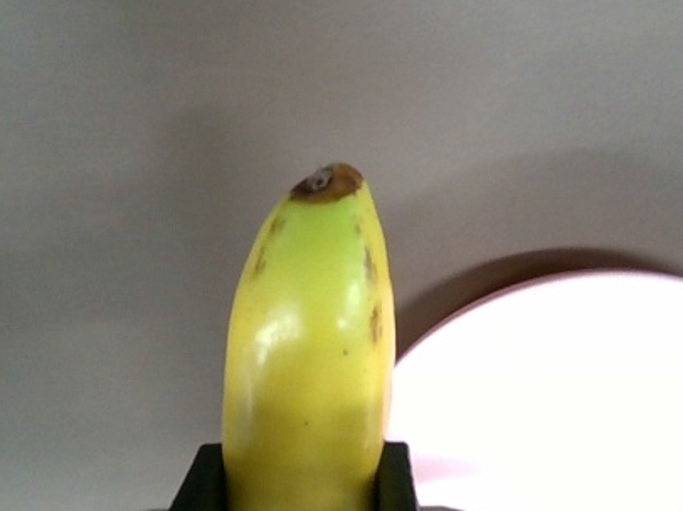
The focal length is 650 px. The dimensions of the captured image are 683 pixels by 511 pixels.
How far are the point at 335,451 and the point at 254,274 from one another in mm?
41

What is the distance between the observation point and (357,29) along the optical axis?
221 millimetres

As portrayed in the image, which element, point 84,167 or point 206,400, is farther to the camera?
point 206,400

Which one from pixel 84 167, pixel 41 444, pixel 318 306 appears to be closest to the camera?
pixel 318 306

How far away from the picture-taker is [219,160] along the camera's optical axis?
0.245 meters

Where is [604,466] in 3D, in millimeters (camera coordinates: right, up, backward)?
(123, -99, -305)

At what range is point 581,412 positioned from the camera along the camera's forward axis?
29.0 cm

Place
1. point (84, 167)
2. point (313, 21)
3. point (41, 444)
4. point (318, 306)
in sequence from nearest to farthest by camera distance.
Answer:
point (318, 306) → point (313, 21) → point (84, 167) → point (41, 444)

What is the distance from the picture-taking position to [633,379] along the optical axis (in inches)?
11.03

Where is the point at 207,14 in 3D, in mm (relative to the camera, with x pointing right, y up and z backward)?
(-46, 82, -220)

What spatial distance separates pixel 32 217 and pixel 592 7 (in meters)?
0.222

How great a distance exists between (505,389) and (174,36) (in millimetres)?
196

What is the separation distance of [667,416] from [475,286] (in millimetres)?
111

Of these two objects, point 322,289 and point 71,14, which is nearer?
point 322,289

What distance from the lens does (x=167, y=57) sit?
8.95 inches

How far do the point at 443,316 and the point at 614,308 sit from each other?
2.71 inches

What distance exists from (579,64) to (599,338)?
114 millimetres

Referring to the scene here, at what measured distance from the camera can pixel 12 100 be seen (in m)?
0.235

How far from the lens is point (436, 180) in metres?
0.246

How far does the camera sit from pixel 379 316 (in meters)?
0.138

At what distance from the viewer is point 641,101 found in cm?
23.1

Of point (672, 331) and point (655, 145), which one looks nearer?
point (655, 145)

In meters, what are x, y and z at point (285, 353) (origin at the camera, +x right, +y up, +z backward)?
(-0.011, -0.020, -0.132)
